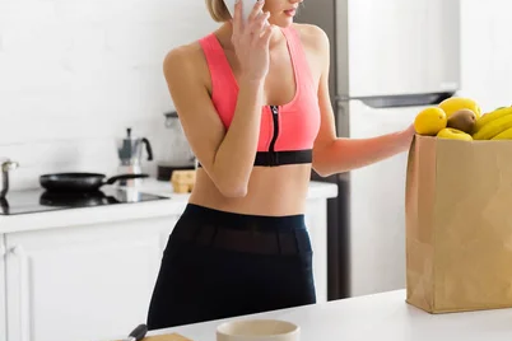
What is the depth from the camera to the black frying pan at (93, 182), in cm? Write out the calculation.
Edges: (39, 177), (146, 177)
True size across the view ≈ 33.4 cm
Size in pixels = 146 - 39 = 107 px
Focal length ≈ 1040 px
Distance from the camera = focal length * true size / size in pixels = 1040 * 33.4 / 107 = 324.6 cm
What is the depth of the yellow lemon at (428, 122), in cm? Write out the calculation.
Edges: (413, 120), (447, 120)
True size across the view ≈ 5.8 cm
Size in pixels = 447 - 413 = 34 px
Distance from the camera = focal length * true size / size in pixels = 1040 * 5.8 / 34 = 177.4 cm
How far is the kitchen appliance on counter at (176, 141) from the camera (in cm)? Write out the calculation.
Edges: (174, 110), (165, 181)
True size across the view ≈ 26.0 cm
Size in pixels = sqrt((174 - 165)^2 + (181 - 110)^2) = 72 px
Distance from the camera = focal length * true size / size in pixels = 1040 * 26.0 / 72 = 375.6 cm
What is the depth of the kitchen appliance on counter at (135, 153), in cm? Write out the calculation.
Edges: (129, 126), (129, 173)
True size across the view ≈ 16.2 cm
Size in pixels = 173 - 126 = 47 px
Distance from the camera = focal length * true size / size in pixels = 1040 * 16.2 / 47 = 358.5 cm
